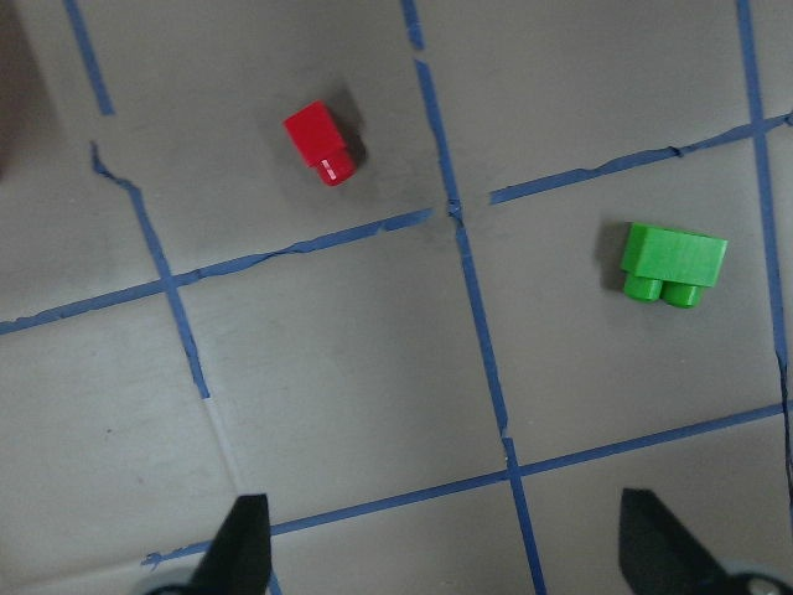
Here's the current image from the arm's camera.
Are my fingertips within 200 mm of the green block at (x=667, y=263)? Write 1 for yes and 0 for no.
0

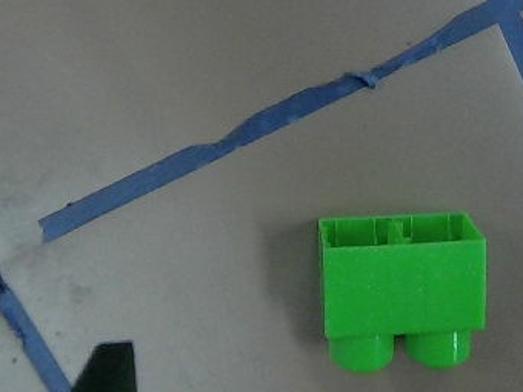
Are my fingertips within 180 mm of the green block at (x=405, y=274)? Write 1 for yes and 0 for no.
1

